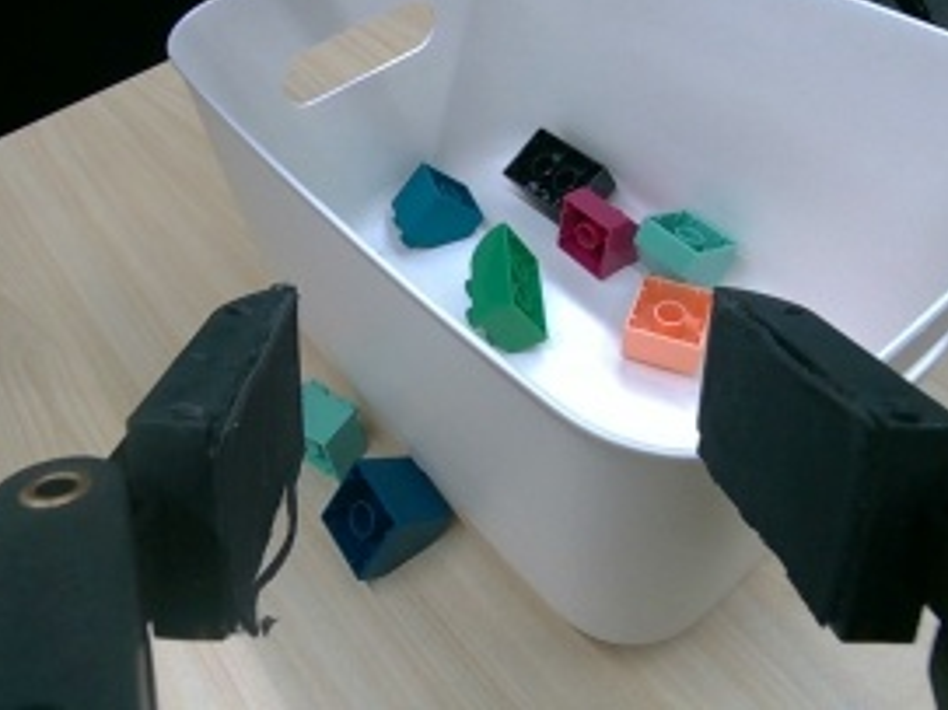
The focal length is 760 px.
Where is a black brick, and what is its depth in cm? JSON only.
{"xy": [554, 169], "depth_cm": 38.3}
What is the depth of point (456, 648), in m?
0.266
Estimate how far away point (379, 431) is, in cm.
32.7
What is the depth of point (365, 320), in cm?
23.6
